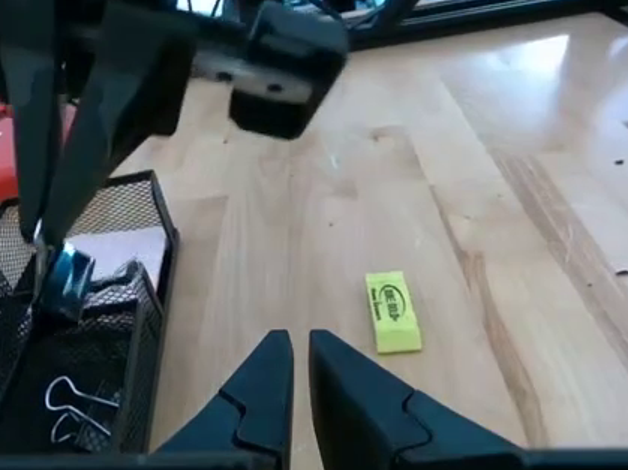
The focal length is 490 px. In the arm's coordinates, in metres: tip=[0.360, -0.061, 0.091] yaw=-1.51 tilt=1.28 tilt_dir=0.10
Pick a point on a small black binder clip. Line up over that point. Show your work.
Small black binder clip: pixel (66, 280)
Spot straight below the gripper: below the image
Gap right in the image: about -0.071 m
Gap up in the image: about 0.047 m
Image right, in the arm's axes = (cos(yaw), sin(yaw)) = (cos(-1.51), sin(-1.51)) = (0.061, -0.998)
Image up, in the arm's axes = (-sin(yaw), cos(yaw)) = (0.998, 0.061)
Move = gap right * image right + gap up * image up = -0.071 * (0.061, -0.998) + 0.047 * (0.998, 0.061) = (0.043, 0.074) m
Target = tip + move = (0.360, -0.061) + (0.043, 0.074) = (0.403, 0.013) m
Distance to move = sqrt(0.043^2 + 0.074^2) = 0.086 m
Lined up before moving (within 0.02 m)? 0.086 >= 0.02, so no
